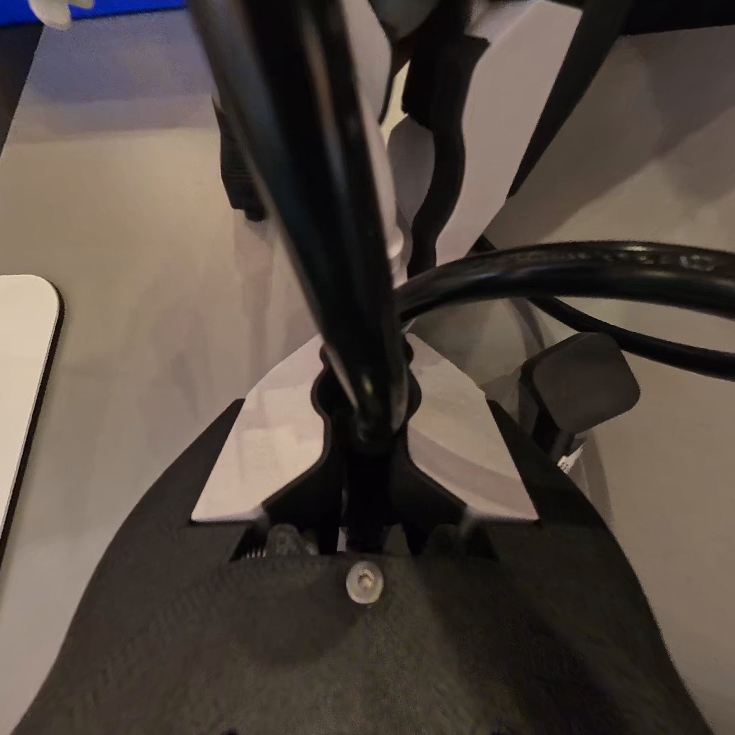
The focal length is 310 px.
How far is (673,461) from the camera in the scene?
5.80 inches

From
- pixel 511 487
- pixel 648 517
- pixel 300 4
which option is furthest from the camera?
pixel 648 517

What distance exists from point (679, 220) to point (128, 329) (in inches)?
12.94

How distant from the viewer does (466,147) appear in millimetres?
84

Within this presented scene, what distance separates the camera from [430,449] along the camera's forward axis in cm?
7.6

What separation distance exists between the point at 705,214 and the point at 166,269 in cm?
32.0

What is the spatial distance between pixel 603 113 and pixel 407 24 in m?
0.189

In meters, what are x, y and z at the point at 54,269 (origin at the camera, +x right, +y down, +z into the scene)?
(-0.207, -0.065, 0.204)

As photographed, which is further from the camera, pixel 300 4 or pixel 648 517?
pixel 648 517

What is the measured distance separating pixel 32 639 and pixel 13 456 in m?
0.093

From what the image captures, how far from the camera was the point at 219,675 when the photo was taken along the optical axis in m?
0.040

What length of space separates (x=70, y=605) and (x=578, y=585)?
0.749 feet

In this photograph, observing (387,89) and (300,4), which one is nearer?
(300,4)

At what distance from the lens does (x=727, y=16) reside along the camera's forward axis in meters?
0.196

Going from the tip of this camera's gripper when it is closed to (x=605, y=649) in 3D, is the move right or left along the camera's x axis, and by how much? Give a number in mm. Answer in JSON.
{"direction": "right", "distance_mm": 33}

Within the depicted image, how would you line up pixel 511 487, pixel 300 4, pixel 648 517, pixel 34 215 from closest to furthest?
pixel 300 4, pixel 511 487, pixel 648 517, pixel 34 215

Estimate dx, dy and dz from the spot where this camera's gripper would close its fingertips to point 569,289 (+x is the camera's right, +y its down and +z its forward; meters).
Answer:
(0.032, -0.001, -0.093)

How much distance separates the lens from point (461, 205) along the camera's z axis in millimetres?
95

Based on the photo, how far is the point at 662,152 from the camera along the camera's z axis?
0.184 meters

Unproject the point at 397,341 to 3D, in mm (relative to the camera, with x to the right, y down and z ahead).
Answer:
(5, -5, 57)

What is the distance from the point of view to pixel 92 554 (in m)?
0.161

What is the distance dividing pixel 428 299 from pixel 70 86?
1.210ft

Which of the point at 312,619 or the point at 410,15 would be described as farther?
the point at 410,15

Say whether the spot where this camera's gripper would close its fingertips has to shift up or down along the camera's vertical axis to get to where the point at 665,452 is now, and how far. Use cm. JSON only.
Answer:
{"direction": "down", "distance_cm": 5.2}

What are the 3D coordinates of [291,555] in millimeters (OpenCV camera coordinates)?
(-14, 34, 55)

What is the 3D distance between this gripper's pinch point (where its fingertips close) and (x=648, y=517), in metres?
0.153

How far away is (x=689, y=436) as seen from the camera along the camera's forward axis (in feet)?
0.489
